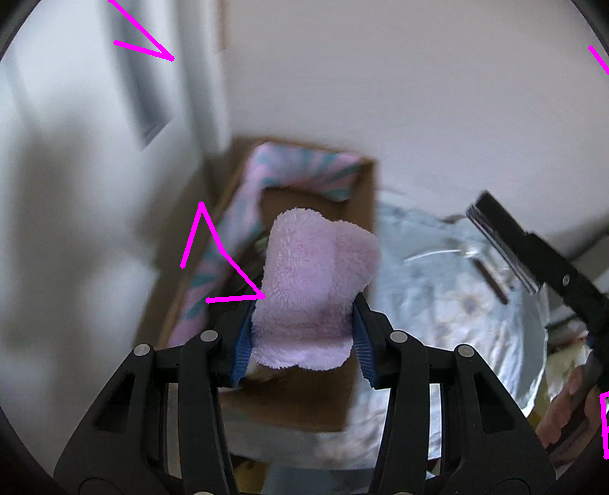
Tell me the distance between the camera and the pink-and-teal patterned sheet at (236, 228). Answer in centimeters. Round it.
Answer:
In this image, the depth of the pink-and-teal patterned sheet at (236, 228) is roughly 28 cm.
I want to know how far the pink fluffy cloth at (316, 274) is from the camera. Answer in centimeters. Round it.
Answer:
The z-distance from the camera to the pink fluffy cloth at (316, 274) is 11 cm.
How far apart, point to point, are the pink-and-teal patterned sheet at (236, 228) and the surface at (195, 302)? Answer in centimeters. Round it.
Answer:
A string stretched from the pink-and-teal patterned sheet at (236, 228) to the surface at (195, 302) would measure 10 cm.
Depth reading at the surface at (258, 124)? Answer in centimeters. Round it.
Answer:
The surface at (258, 124) sits 28 cm from the camera.
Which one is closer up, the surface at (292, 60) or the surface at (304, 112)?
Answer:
Looking at the surface at (292, 60) and the surface at (304, 112), the camera sits closer to the surface at (292, 60).
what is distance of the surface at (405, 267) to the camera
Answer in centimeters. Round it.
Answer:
Relative to the camera, the surface at (405, 267) sits at a depth of 35 cm.
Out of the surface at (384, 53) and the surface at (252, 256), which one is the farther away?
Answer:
Looking at the surface at (384, 53) and the surface at (252, 256), the one further back is the surface at (252, 256).
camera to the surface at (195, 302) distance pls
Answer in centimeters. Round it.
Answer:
Relative to the camera, the surface at (195, 302) sits at a depth of 22 cm.
